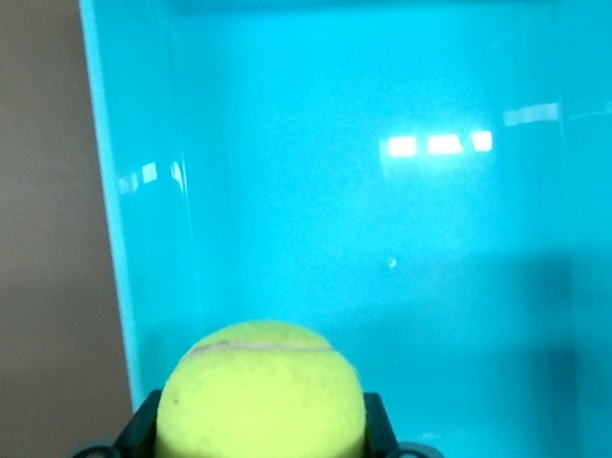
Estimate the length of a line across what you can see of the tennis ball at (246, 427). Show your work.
Physical span ≈ 5.8 cm
Opposite edges: (157, 427), (363, 427)
Span in pixels = 363 − 157 = 206 px
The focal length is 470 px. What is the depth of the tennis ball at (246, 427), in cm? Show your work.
Depth = focal length × physical span ÷ span in pixels = 470 × 5.8 ÷ 206 = 13.2 cm
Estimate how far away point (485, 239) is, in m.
0.283
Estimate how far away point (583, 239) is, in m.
0.264
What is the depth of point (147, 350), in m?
0.184
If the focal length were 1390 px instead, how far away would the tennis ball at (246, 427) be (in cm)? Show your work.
Depth = focal length × physical span ÷ span in pixels = 1390 × 5.8 ÷ 206 = 39.1 cm
